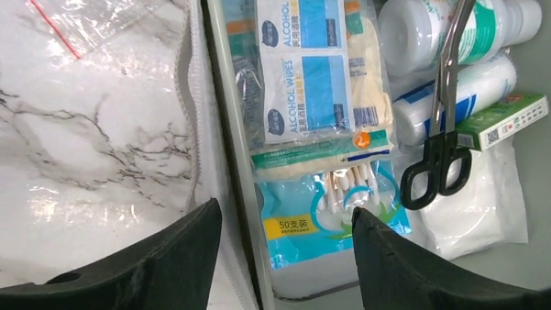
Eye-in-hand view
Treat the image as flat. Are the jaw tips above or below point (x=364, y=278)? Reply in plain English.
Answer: In the image, the jaw tips are above point (x=364, y=278).
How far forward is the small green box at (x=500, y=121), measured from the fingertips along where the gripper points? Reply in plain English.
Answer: The axial distance from the jaws to the small green box is 8.0 centimeters.
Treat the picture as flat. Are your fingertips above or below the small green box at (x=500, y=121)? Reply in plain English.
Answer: The fingertips appear below the small green box at (x=500, y=121) in the picture.
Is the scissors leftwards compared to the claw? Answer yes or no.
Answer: no
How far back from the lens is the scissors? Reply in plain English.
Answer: The estimated depth of the scissors from the camera is 21.2 centimeters.
